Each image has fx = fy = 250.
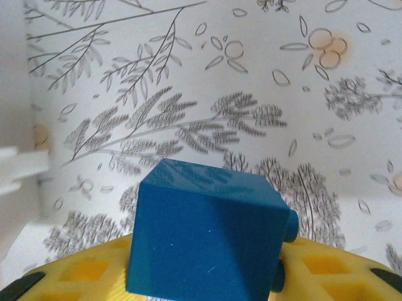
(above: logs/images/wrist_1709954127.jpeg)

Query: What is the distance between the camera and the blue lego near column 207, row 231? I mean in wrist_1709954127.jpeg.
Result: Approx. 2.5 inches.
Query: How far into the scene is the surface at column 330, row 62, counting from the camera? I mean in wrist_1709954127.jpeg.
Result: Approx. 4.1 inches.
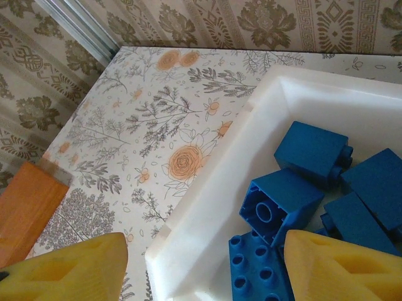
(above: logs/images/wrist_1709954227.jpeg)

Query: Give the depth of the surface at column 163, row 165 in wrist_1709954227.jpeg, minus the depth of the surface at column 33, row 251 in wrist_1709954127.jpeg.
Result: 5.3 inches.
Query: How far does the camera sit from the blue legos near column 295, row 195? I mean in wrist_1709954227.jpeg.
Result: Approx. 5.8 inches.
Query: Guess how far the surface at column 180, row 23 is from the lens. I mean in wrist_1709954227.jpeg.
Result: Approx. 13.5 inches.
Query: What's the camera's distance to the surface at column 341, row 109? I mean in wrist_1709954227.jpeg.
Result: Approx. 5.6 inches.
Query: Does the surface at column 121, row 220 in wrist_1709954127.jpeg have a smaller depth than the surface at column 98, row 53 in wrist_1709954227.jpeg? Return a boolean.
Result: True
